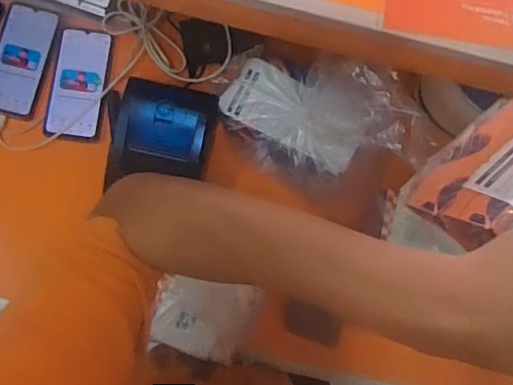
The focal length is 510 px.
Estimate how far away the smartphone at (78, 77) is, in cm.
75.1
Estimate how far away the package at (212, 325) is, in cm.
62.4
